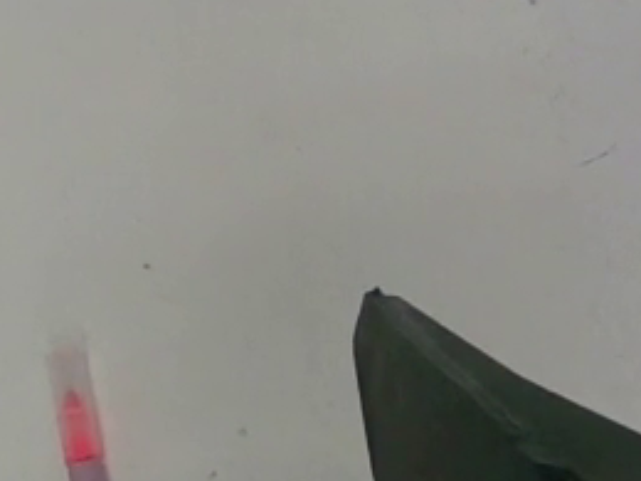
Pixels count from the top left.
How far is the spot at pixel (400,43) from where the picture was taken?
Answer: 394 millimeters.
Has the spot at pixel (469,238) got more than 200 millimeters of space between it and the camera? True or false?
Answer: True.
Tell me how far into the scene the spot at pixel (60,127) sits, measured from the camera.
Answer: 402 millimeters.
